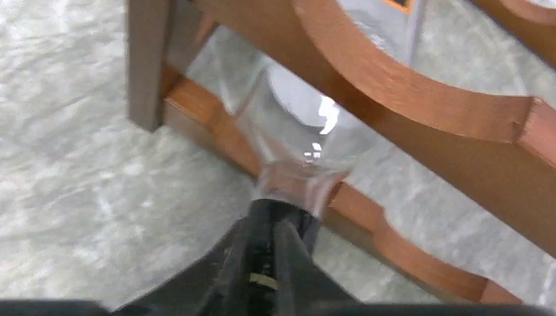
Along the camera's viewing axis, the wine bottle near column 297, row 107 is 6.8 inches out.
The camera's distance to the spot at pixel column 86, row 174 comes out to 8.5 inches.
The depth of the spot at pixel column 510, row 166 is 4.6 inches.
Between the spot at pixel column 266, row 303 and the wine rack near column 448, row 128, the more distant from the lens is the spot at pixel column 266, row 303.
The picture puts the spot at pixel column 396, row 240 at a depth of 9.2 inches.
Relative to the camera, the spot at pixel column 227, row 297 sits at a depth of 3.6 inches.
